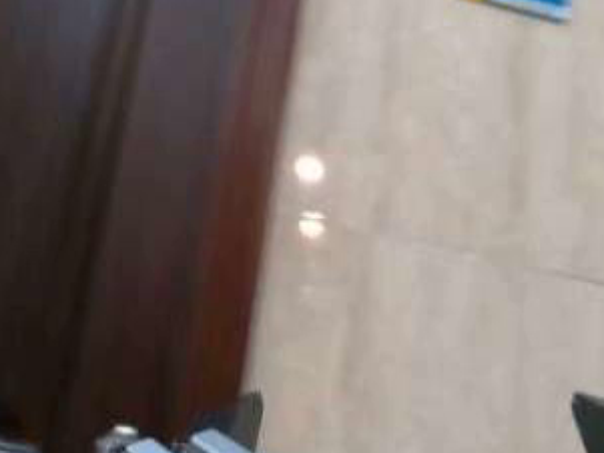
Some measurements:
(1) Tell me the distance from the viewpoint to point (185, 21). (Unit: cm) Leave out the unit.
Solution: 75.7
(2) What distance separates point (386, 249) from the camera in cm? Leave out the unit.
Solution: 62.5
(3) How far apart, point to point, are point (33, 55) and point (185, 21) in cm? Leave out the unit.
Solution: 16.6
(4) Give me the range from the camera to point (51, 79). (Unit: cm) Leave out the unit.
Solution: 75.5
